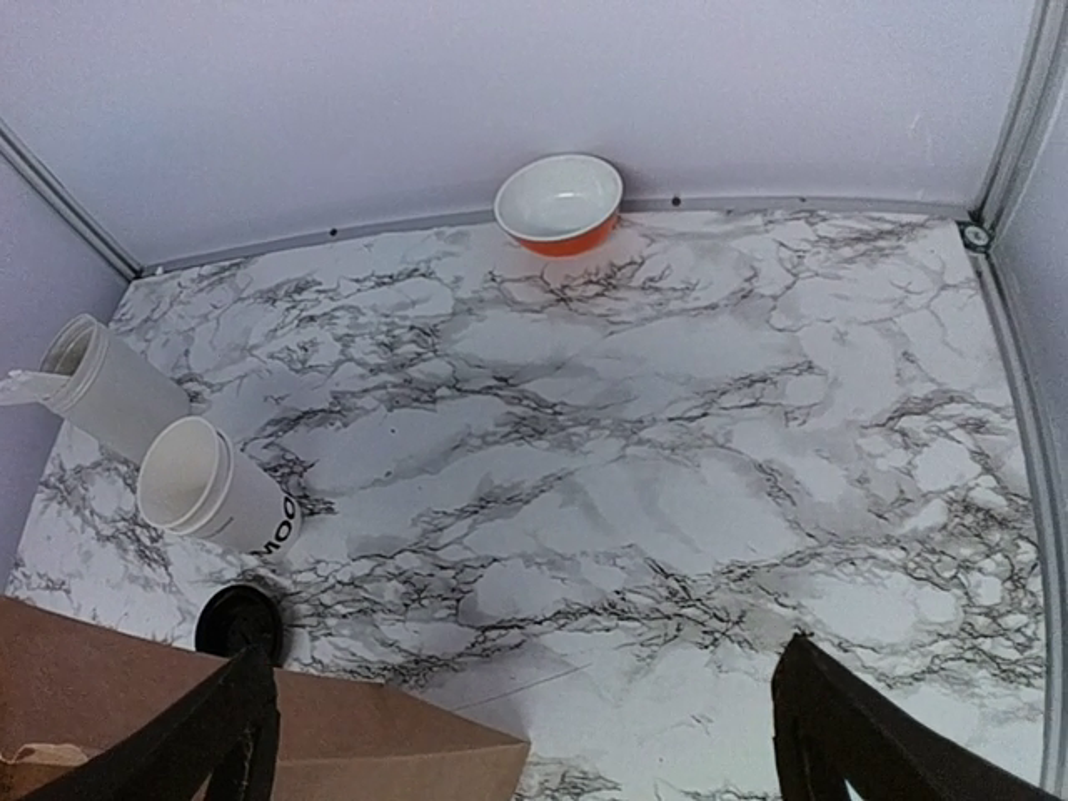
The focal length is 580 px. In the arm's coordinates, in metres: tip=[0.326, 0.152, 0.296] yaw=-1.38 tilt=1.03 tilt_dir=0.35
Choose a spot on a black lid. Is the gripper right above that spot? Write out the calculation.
Black lid: pixel (239, 618)
Going straight down, the gripper lands at: (636, 701)
Gap right in the image ≈ -0.317 m
Gap up in the image ≈ 0.059 m
Image right, in the arm's axes = (cos(yaw), sin(yaw)) = (cos(-1.38), sin(-1.38)) = (0.190, -0.982)
Image up, in the arm's axes = (-sin(yaw), cos(yaw)) = (0.982, 0.190)
Move = gap right × image right + gap up × image up = -0.317 × (0.190, -0.982) + 0.059 × (0.982, 0.190) = (-0.002, 0.323) m
Goal = tip + move = (0.326, 0.152) + (-0.002, 0.323) = (0.324, 0.475) m
Distance to move = √((-0.002)² + 0.323²) = 0.323 m
Lined up (within 0.02 m)? 0.323 ≥ 0.02, so no
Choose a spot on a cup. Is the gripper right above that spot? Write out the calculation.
Cup: pixel (206, 499)
Going straight down, the gripper lands at: (636, 701)
Gap right in the image ≈ -0.262 m
Gap up in the image ≈ 0.120 m
Image right, in the arm's axes = (cos(yaw), sin(yaw)) = (cos(-1.38), sin(-1.38)) = (0.190, -0.982)
Image up, in the arm's axes = (-sin(yaw), cos(yaw)) = (0.982, 0.190)
Move = gap right × image right + gap up × image up = -0.262 × (0.190, -0.982) + 0.120 × (0.982, 0.190) = (0.068, 0.280) m
Goal = tip + move = (0.326, 0.152) + (0.068, 0.280) = (0.394, 0.432) m
Distance to move = √(0.068² + 0.280²) = 0.288 m
Lined up (within 0.02 m)? 0.288 ≥ 0.02, so no
